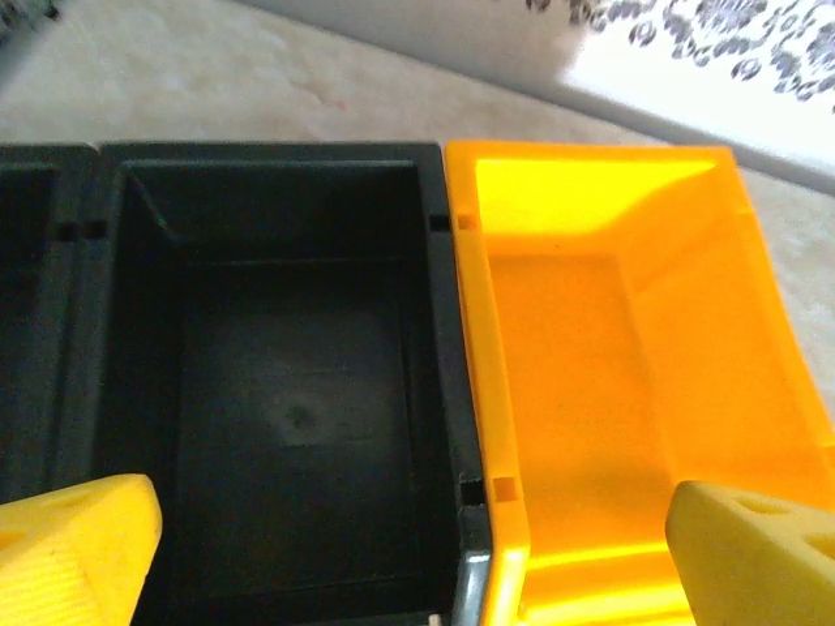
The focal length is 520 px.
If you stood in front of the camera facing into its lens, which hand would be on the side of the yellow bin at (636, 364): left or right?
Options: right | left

left

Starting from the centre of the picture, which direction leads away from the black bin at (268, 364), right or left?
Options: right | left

right

